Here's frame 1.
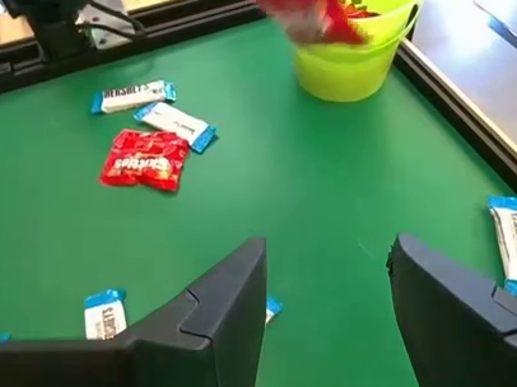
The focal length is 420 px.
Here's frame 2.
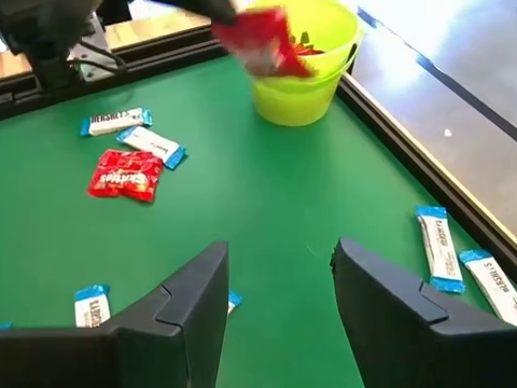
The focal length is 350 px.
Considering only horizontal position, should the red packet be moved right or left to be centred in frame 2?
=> right
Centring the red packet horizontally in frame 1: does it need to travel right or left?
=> right
